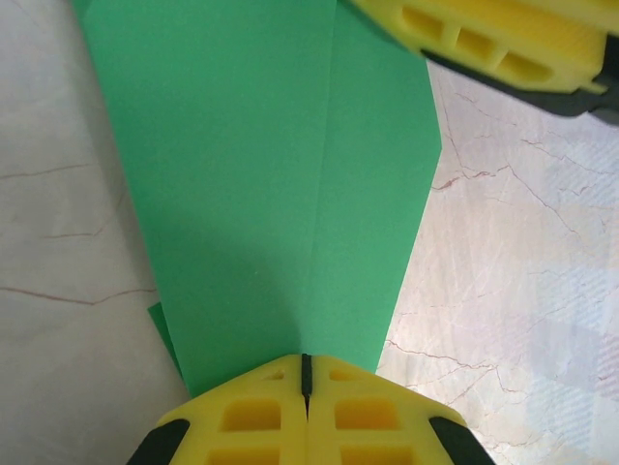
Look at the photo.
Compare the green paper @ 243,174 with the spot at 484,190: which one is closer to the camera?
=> green paper @ 243,174
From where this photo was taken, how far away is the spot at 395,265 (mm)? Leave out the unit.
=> 114
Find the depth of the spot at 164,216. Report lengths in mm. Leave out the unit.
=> 71
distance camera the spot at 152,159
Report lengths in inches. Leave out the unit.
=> 2.7
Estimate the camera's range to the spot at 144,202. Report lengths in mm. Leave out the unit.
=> 68
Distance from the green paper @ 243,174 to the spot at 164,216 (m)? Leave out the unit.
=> 0.018
